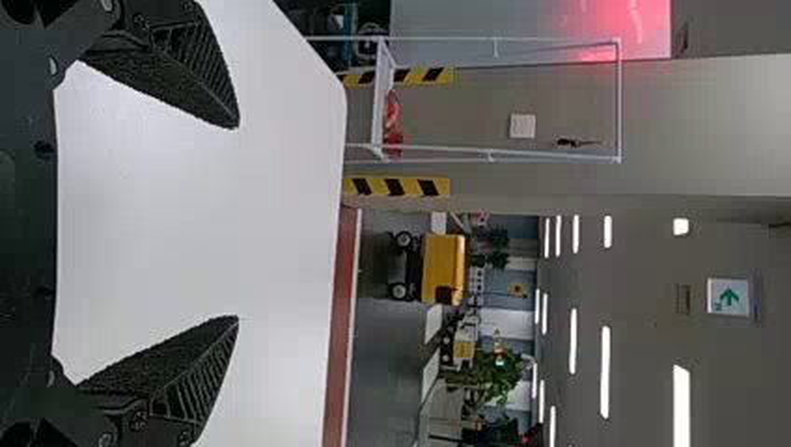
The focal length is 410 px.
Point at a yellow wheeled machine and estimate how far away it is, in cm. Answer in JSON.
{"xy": [435, 280], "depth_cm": 415.0}
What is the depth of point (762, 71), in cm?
186.5
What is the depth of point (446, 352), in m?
8.588
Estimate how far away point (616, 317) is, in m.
5.504
